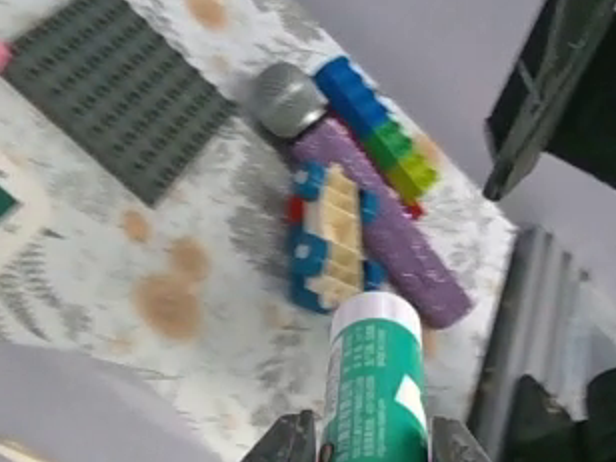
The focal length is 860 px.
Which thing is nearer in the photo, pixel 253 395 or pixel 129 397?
pixel 129 397

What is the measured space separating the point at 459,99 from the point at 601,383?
35.0 centimetres

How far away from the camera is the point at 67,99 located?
55.4 centimetres

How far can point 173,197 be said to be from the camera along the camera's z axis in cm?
57.5

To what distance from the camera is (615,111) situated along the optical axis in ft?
0.917

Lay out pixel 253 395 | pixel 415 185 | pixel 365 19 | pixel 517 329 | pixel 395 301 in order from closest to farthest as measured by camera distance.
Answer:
pixel 395 301
pixel 253 395
pixel 415 185
pixel 517 329
pixel 365 19

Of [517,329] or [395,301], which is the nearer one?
[395,301]

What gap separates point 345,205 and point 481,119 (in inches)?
11.03

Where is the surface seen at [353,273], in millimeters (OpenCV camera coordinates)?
(31, 29, 582)

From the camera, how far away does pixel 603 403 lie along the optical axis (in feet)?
1.881

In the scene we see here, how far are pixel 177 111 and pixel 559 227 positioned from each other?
0.445 meters

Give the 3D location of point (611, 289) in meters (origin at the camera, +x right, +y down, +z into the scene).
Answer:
(0.327, 0.062, 0.902)

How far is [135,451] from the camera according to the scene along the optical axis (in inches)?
17.97

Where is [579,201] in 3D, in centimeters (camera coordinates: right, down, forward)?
(27.4, -3.0, 85.5)

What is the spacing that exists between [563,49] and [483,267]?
1.832ft

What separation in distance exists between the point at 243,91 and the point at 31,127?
194mm

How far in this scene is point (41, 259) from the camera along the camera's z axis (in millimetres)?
487

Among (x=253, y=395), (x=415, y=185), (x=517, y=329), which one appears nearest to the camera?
(x=253, y=395)

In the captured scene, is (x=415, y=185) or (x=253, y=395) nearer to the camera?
(x=253, y=395)

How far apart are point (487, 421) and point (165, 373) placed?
28.2 centimetres

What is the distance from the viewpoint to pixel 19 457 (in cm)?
41.7

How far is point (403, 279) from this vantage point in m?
0.659

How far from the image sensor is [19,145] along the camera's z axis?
0.518 meters
